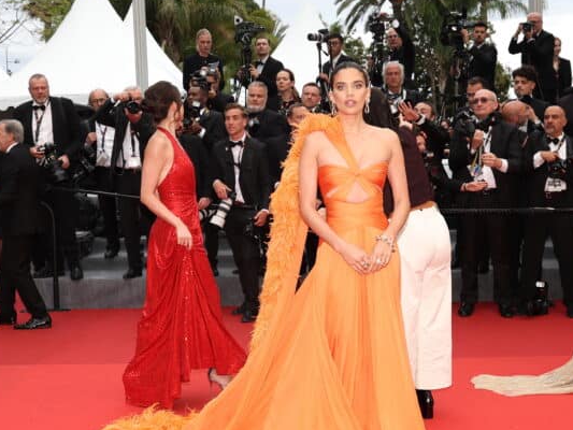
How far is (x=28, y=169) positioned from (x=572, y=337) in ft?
16.1

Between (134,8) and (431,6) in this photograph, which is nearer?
(134,8)

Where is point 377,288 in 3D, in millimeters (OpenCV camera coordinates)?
(409, 329, 4585)

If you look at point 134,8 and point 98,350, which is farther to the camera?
point 134,8

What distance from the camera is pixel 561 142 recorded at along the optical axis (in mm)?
9185

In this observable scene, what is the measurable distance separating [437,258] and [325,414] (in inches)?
65.2

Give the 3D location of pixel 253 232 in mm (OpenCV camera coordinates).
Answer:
(-292, 158, 9149)

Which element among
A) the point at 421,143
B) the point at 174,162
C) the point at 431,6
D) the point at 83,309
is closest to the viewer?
the point at 174,162

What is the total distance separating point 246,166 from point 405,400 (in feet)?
16.5

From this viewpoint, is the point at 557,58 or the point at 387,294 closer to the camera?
the point at 387,294

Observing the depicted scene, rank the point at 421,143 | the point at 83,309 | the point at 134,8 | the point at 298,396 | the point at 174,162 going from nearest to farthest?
1. the point at 298,396
2. the point at 174,162
3. the point at 421,143
4. the point at 83,309
5. the point at 134,8

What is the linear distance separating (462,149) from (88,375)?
4081 mm

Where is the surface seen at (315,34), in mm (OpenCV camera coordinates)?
(321, -1951, 11312)

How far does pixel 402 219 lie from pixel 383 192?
1.14 ft

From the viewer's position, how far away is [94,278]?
10322mm

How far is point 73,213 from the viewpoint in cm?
1071

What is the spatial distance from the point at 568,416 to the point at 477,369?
1.39 metres

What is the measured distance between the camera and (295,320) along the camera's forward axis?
4606mm

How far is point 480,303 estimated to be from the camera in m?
9.93

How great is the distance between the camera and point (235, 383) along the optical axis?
15.6 ft

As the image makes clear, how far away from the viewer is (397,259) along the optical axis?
182 inches

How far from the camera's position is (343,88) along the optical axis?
4.60 metres

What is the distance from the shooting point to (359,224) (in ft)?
15.1
